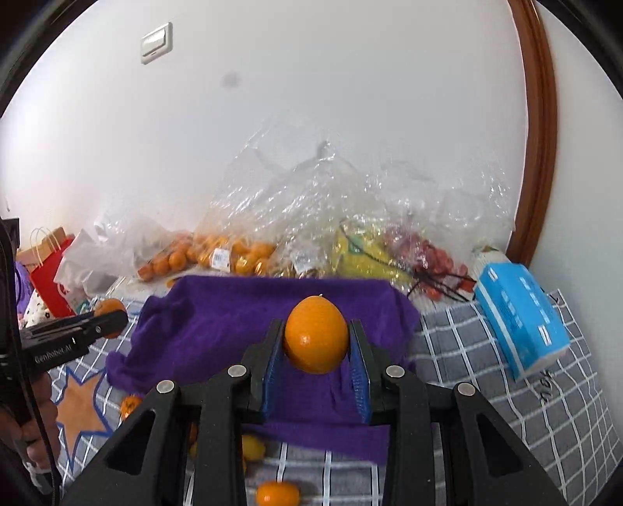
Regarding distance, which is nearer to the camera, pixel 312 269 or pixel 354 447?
pixel 354 447

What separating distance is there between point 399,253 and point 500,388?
0.237 m

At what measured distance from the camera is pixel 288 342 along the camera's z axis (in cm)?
10.6

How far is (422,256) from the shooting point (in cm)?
33.7

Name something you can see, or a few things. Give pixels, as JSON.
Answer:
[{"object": "blue tissue pack", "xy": [522, 311]}]

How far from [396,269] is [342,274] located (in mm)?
83

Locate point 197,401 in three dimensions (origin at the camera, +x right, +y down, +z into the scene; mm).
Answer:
(-39, 45, 63)

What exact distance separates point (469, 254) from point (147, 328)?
527mm

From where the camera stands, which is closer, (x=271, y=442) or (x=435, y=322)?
(x=271, y=442)

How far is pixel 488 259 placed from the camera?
39.3 cm

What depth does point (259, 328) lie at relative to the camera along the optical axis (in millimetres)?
306

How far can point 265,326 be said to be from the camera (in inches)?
12.14

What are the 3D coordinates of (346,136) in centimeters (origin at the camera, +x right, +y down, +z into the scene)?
(5.3, -22.5, 37.4)

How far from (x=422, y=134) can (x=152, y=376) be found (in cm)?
56.6

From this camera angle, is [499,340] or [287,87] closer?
[499,340]

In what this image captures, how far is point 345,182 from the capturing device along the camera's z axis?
0.330 metres

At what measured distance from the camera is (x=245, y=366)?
0.261ft

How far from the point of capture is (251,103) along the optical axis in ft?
1.135
